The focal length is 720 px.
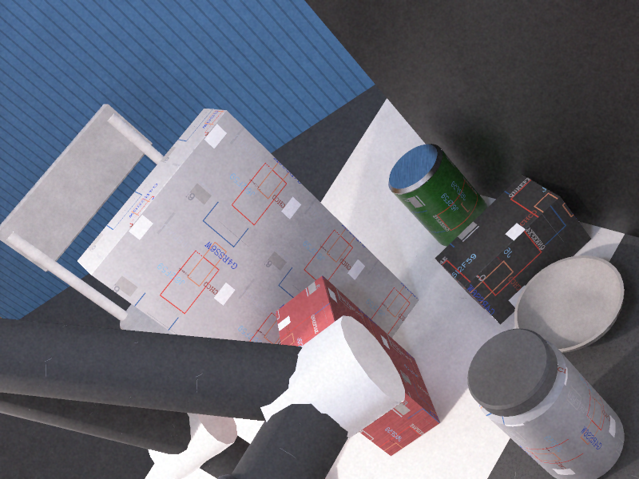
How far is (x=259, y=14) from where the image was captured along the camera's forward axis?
106.04 inches

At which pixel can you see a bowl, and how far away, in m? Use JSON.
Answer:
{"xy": [571, 302], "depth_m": 0.691}

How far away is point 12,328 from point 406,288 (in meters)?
0.492

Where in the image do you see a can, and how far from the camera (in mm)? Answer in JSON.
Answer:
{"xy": [435, 192], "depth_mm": 801}

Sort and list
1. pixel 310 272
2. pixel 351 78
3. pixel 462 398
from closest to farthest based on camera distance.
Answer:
pixel 462 398, pixel 310 272, pixel 351 78

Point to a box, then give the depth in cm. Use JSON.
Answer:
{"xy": [512, 245], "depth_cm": 69.9}

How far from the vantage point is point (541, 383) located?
0.507m

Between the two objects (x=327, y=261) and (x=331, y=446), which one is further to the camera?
(x=327, y=261)

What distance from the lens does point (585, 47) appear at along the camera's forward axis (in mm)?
499

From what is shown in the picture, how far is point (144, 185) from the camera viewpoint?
2.295ft

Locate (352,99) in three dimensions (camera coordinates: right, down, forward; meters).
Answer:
(0.135, -0.569, 2.919)

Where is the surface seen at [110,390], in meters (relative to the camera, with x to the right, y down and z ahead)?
(-0.119, 0.087, 0.411)

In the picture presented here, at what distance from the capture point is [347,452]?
768 mm

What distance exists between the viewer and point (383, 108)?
1.198m

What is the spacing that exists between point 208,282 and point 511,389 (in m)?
0.316

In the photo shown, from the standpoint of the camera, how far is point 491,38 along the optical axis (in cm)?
57.1

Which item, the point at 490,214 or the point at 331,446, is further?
the point at 490,214

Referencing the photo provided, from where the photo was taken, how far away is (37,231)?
5.770 ft

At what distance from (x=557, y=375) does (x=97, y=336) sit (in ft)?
1.053

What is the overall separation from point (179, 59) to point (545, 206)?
7.788 feet
